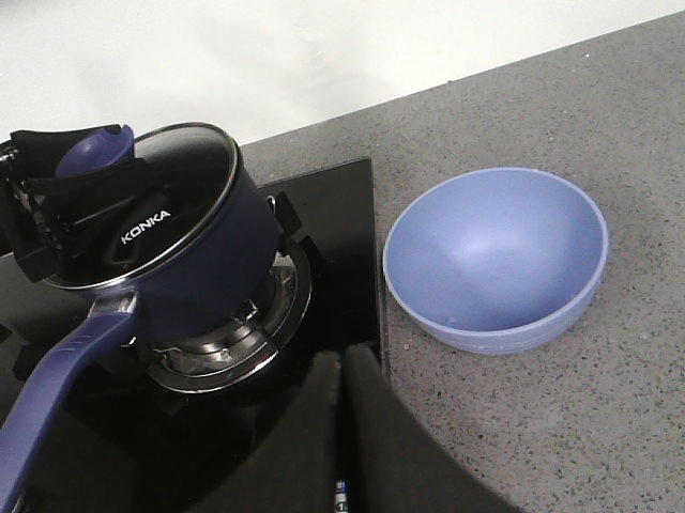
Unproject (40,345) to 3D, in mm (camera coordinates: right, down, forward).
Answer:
(-327, 107, 564)

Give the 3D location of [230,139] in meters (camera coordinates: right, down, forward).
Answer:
(-0.091, -0.083, 0.413)

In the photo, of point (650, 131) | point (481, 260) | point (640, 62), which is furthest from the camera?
point (640, 62)

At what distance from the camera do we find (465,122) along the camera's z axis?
57.2 cm

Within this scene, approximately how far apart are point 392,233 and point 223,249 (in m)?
0.126

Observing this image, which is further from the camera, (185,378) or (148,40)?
(148,40)

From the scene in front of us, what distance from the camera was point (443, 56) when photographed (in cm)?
60.5

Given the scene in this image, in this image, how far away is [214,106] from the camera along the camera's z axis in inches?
25.59

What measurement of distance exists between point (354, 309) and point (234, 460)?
150 millimetres

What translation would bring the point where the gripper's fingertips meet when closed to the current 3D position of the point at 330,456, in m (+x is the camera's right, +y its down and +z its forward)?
(-0.003, -0.002, -0.043)

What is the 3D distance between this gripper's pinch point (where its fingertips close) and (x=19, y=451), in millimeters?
223

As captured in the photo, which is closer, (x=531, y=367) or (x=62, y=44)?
(x=531, y=367)

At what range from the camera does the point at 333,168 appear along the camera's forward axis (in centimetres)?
58.8

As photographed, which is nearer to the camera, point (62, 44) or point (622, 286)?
point (622, 286)

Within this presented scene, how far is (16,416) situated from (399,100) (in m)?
0.509

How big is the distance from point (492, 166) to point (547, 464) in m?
0.285

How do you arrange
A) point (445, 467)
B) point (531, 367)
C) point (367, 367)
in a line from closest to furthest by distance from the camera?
point (445, 467)
point (367, 367)
point (531, 367)

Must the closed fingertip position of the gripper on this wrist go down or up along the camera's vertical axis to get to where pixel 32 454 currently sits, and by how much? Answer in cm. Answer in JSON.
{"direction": "down", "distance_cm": 7.0}

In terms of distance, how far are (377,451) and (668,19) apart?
0.657 metres

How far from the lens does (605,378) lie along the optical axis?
34.8 cm

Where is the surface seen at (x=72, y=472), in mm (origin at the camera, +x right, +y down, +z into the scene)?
(-228, 189, 439)

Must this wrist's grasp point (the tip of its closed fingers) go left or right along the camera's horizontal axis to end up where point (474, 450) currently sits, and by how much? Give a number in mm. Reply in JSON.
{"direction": "right", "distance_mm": 84}

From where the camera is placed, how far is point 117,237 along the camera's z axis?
0.361 meters

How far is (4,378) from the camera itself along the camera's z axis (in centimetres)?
54.8

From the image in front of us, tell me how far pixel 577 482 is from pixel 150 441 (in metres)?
0.321

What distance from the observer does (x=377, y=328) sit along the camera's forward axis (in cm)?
43.1

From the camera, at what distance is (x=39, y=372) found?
296mm
